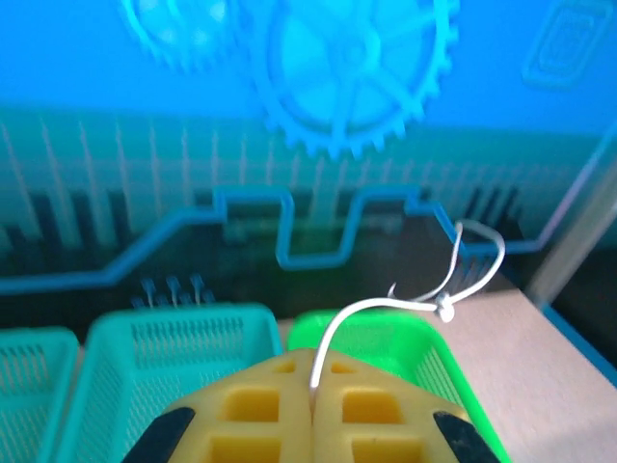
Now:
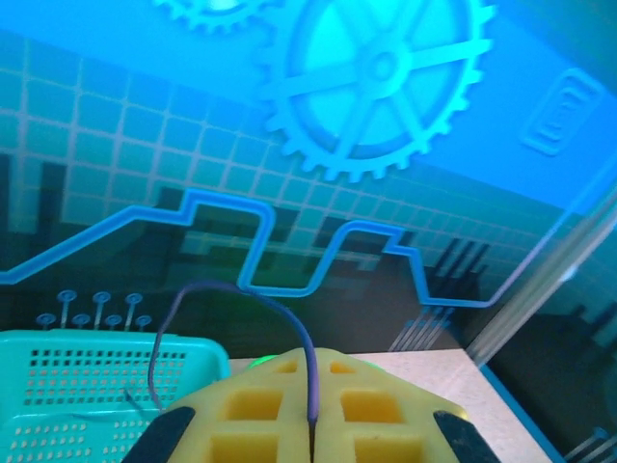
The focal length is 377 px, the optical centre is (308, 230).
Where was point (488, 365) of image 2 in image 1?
[552, 306]
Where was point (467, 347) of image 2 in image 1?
[523, 289]
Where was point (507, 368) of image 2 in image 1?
[570, 306]
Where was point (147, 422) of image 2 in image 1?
[223, 374]
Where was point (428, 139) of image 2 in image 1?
[419, 101]
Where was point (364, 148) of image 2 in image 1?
[358, 124]
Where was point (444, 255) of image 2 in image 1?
[471, 204]
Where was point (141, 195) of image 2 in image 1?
[181, 202]
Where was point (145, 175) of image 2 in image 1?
[180, 186]
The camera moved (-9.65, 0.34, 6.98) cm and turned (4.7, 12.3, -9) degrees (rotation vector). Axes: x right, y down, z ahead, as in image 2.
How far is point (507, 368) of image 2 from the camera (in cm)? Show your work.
Match in image 1: (570, 306)
Lens distortion: small
Corrected for the turn = (570, 306) rotated by (-4.7, -12.3, 9) degrees = (453, 359)
Parallax in x = 453 - 507 = -54 px
Pixels from centre = 453 - 308 = 145 px
Depth = (focal length * move right - pixels from centre * move ahead) / parallax = (377 * (-9.65) - 145 * 6.98) / (-54) = (-3638.05 - 1012.1) / (-54) = -4650.15 / (-54) = 86.1 cm
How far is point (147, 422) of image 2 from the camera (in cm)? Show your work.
Match in image 1: (223, 374)
Lens distortion: small
Corrected for the turn = (223, 374) rotated by (-4.7, -12.3, 9) degrees = (100, 401)
Parallax in x = 100 - 147 = -47 px
Pixels from centre = 100 - 308 = -208 px
Depth = (focal length * move right - pixels from centre * move ahead) / parallax = (377 * (-9.65) - (-208) * 6.98) / (-47) = (-3638.05 - (-1451.84)) / (-47) = -2186.21 / (-47) = 46.5 cm
